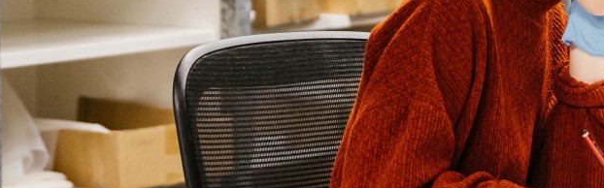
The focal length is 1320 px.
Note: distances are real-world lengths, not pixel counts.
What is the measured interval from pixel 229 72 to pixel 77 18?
124 cm

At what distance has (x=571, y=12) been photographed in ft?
5.01

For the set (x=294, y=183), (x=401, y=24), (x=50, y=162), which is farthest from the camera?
(x=50, y=162)

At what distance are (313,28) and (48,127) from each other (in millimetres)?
613

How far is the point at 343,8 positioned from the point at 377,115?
1495 mm

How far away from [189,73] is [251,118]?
0.33 ft

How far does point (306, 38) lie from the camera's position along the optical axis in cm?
168

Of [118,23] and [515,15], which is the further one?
[118,23]

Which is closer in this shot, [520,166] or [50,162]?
[520,166]

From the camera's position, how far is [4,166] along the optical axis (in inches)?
92.9

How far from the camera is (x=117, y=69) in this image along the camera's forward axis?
271 cm

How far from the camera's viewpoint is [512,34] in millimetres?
1420

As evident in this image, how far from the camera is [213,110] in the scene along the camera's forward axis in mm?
1552

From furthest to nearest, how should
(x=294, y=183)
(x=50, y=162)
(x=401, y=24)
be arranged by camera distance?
1. (x=50, y=162)
2. (x=294, y=183)
3. (x=401, y=24)

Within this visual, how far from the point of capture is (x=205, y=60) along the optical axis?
1563 mm

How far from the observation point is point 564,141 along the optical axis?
150 cm

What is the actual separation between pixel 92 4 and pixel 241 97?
122 centimetres

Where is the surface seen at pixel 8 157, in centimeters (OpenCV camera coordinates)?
(-51, 11, 236)

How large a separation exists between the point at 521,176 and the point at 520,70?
0.39 ft

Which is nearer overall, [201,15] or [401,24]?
[401,24]

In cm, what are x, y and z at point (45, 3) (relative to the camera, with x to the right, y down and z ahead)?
(-54, -19, 282)

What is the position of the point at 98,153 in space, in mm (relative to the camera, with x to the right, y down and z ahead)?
(-362, 106, 2390)

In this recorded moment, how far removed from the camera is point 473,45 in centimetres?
137
